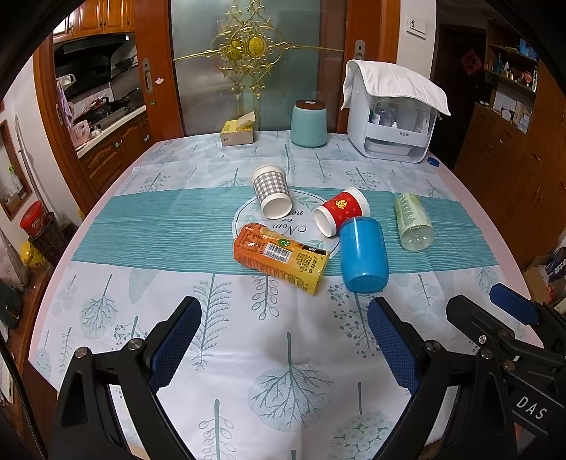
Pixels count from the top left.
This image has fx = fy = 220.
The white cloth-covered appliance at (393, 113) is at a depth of 48.7cm.
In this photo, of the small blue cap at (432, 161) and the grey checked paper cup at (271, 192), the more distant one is the small blue cap.
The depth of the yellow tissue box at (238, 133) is 60.0cm.
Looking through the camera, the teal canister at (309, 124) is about 55.8cm away.
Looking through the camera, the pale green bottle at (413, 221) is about 31.6cm away.
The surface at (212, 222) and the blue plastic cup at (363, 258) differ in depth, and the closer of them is the blue plastic cup at (363, 258).
